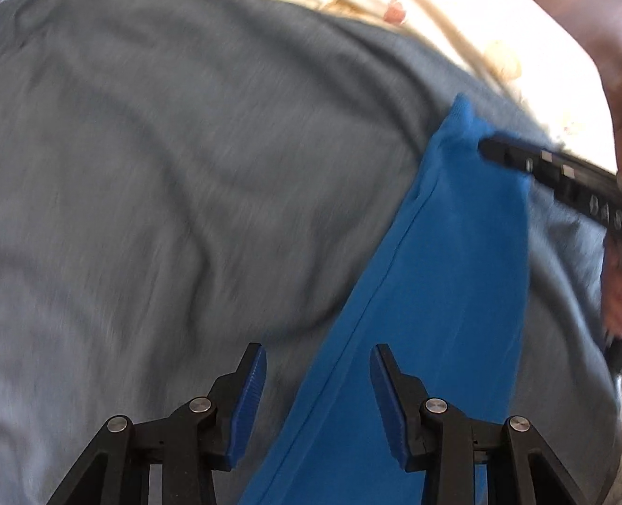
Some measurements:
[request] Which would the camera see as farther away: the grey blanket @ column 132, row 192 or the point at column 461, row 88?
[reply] point at column 461, row 88
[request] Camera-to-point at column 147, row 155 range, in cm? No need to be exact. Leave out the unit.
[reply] 16
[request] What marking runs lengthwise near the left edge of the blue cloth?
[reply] a stitched seam line
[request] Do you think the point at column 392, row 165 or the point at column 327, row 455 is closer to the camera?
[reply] point at column 327, row 455
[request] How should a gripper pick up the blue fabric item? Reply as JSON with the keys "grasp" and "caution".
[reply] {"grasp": "pinch a fold or edge of the cloth between the fingertips", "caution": "avoid catching the fabric underneath"}
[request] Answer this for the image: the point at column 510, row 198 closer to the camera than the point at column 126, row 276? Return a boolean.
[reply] False
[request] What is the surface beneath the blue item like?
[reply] It is a soft, wrinkled grey fabric.
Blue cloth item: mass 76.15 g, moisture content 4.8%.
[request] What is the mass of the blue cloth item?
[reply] The blue cloth item has a mass of 76.15 g.
